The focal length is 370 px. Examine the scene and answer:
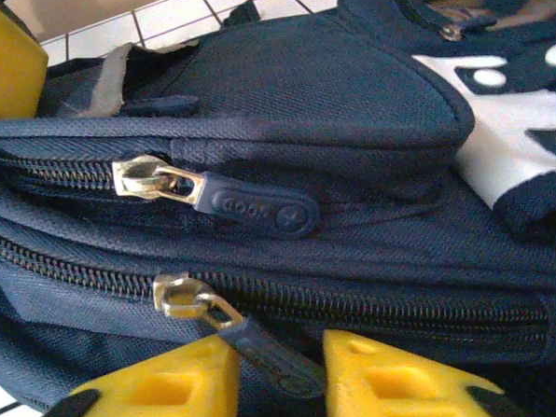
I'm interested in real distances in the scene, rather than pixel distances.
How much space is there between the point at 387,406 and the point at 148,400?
43mm

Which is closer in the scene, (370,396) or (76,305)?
(370,396)

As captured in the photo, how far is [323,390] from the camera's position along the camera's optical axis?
0.089 meters

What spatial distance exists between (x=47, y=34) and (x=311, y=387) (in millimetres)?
700

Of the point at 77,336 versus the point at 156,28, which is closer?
the point at 77,336

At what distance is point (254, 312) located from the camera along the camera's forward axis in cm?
9.0

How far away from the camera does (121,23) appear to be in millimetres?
515

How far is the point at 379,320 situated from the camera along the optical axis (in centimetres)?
9.3

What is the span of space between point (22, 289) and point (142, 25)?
498mm

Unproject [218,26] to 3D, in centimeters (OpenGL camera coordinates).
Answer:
(-7.4, 22.6, -45.8)

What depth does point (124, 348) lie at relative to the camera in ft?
0.346

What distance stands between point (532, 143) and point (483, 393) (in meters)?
0.102

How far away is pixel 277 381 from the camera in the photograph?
88 millimetres

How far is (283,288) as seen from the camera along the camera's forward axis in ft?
0.297

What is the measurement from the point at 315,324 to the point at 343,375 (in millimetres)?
25

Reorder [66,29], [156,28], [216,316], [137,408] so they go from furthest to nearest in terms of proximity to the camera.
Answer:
[66,29]
[156,28]
[216,316]
[137,408]

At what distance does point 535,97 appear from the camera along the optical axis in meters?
0.160

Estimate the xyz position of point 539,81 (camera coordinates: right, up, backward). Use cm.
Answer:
(11.6, 5.6, -16.5)

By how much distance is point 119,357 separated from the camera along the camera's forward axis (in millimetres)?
105

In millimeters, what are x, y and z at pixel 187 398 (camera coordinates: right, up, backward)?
(-17, -37, -69)

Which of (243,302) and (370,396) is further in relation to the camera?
(243,302)

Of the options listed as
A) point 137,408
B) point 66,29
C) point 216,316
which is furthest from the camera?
point 66,29

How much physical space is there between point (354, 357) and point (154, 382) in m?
0.039
